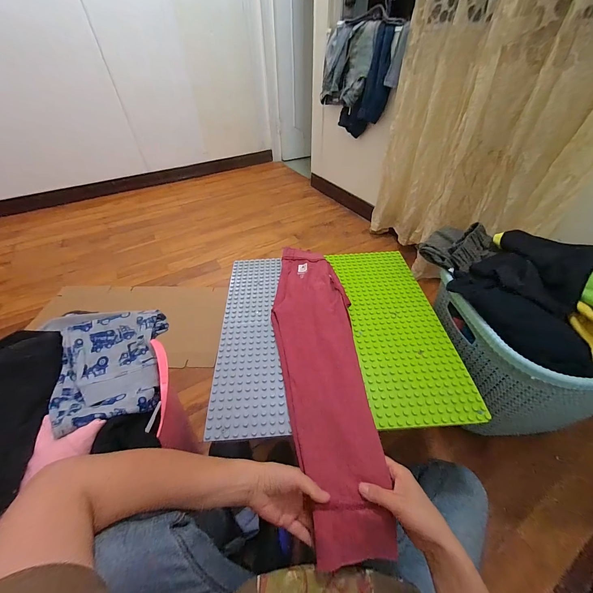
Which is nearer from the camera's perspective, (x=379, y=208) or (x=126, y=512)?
(x=126, y=512)

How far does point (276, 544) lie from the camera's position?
1.725 ft

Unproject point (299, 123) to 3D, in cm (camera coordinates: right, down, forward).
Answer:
(2.0, -134.1, 207.3)

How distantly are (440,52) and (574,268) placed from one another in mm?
849

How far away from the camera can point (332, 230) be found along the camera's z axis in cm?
147.7

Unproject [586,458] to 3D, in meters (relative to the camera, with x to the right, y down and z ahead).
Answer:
(0.795, 0.445, 0.736)

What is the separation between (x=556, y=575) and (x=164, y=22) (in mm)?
2800

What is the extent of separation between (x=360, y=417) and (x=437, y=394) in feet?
0.55

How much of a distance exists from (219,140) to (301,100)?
0.68 m

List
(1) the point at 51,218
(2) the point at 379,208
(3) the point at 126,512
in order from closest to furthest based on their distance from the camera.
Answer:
1. (3) the point at 126,512
2. (2) the point at 379,208
3. (1) the point at 51,218

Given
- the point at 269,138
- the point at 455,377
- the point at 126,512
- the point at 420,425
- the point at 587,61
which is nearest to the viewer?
the point at 126,512

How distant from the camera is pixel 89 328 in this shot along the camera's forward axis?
1.697 ft

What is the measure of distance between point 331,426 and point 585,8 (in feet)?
3.35

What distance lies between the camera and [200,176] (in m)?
2.07

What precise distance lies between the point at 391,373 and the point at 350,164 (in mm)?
1374

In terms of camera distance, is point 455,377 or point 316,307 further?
point 316,307

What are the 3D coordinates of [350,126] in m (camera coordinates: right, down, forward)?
(0.273, -0.855, 1.350)

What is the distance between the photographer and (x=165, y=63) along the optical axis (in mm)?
1702

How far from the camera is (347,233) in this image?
1.44 meters

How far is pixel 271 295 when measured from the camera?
2.315 ft

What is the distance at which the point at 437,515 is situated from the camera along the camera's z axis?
13.82 inches

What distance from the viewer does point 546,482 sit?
0.67 metres

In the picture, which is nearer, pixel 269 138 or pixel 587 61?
pixel 587 61
